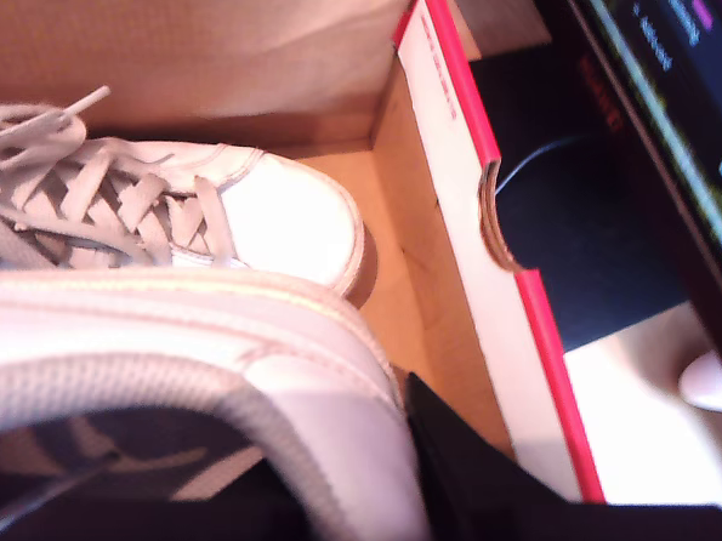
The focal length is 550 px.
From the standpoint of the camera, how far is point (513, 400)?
0.20 metres

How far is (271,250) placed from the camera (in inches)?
10.12

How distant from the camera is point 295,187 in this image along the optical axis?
0.27 meters

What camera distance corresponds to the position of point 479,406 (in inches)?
9.05

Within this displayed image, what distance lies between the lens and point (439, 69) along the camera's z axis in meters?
0.22

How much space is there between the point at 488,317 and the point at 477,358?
0.02 metres

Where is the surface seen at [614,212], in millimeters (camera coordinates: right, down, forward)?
(155, -35, 337)

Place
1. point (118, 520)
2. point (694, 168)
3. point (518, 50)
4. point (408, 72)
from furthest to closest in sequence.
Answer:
point (518, 50) → point (408, 72) → point (694, 168) → point (118, 520)

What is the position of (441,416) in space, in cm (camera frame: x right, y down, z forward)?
(1.5, 2.8, 10.6)

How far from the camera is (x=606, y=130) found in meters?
0.22

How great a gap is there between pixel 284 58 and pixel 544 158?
0.17 metres

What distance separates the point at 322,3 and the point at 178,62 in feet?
0.21

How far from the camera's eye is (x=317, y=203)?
0.27m

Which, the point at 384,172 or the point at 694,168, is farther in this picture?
the point at 384,172

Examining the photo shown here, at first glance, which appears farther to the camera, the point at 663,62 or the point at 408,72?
the point at 408,72

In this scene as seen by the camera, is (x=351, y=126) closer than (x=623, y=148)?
No

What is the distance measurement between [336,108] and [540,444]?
7.45 inches

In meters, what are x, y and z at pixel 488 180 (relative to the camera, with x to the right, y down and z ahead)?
(0.045, -0.032, 0.196)

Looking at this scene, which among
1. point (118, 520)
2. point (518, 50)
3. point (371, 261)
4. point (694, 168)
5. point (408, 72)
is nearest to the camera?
point (118, 520)

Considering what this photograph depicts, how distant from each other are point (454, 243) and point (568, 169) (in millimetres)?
146

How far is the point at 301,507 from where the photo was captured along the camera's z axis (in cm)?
7.3

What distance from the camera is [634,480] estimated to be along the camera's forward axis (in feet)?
0.96

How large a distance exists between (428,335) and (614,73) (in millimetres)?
145
